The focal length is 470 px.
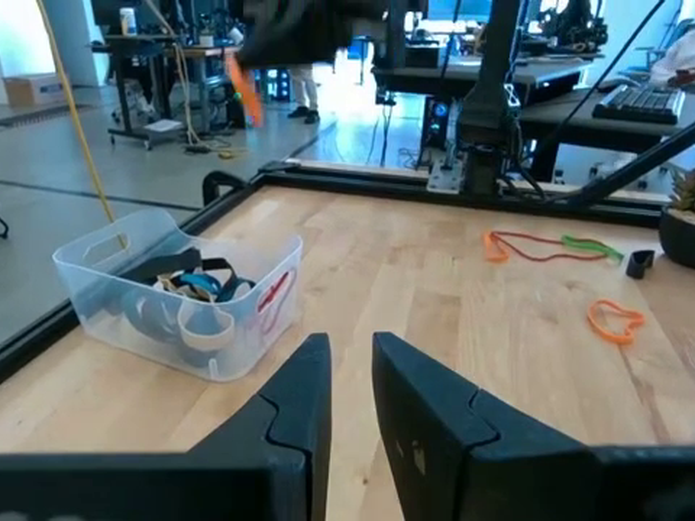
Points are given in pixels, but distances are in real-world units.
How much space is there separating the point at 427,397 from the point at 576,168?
1.288 meters

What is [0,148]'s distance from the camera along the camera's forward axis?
4048 millimetres

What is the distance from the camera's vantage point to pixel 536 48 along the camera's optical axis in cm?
160.9

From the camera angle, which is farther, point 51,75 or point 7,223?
point 51,75

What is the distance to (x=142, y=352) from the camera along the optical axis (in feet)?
1.267

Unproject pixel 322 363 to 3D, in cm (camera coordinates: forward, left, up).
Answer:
(8.7, 0.5, -1.9)

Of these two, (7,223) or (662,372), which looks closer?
(662,372)

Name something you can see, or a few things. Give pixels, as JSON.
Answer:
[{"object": "band", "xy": [245, 90]}]

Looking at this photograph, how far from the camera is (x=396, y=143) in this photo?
378.0cm

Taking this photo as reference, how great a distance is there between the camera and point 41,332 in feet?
1.284

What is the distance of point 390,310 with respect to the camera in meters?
0.477

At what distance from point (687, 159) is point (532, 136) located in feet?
1.668

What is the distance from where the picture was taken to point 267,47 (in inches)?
13.68

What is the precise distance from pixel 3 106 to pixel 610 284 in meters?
6.636

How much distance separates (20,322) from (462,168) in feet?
6.012

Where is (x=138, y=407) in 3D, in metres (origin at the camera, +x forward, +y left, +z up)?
(0.338, 0.158, -0.111)

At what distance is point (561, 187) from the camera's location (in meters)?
0.803
